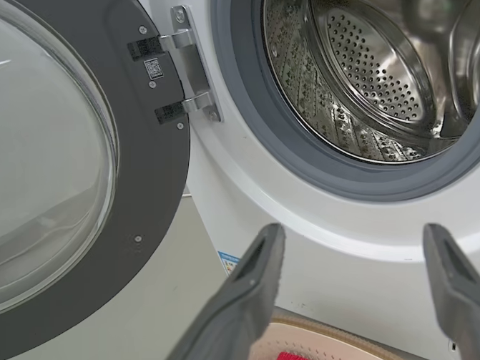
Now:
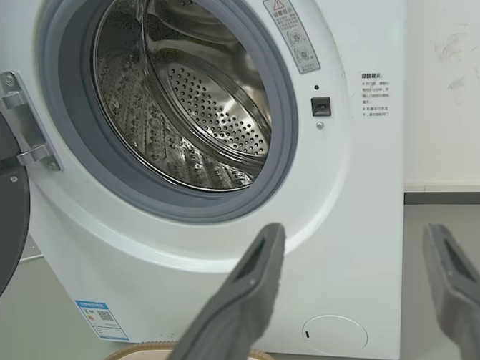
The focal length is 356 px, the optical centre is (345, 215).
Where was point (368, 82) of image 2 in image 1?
out of view
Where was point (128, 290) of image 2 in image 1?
hidden
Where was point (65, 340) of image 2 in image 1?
[202, 283]
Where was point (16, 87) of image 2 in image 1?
[186, 24]
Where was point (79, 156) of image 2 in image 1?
[241, 108]
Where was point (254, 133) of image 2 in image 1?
[410, 95]
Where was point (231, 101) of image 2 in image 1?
[391, 56]
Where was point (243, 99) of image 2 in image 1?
[407, 54]
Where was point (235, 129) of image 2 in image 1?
[390, 89]
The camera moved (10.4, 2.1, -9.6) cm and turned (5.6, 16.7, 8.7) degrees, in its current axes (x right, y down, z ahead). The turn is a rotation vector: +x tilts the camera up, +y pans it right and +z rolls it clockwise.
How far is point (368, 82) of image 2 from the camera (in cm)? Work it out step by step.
In image 1: out of view, so can't triangulate
Depth by eye: about 38.3 cm
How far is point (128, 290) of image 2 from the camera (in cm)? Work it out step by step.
In image 1: hidden, so can't triangulate
Depth by eye: about 62.7 cm
